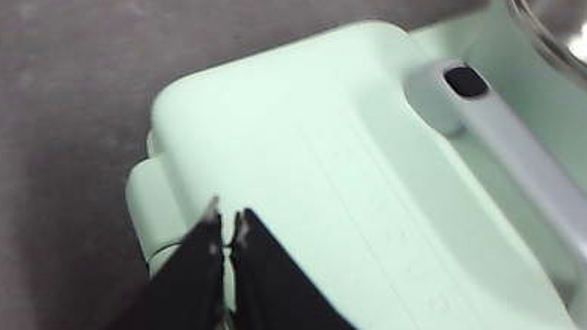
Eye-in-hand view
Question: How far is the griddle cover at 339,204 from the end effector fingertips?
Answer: 21.9 cm away.

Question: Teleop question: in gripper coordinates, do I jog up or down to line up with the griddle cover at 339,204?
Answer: You'd move down.

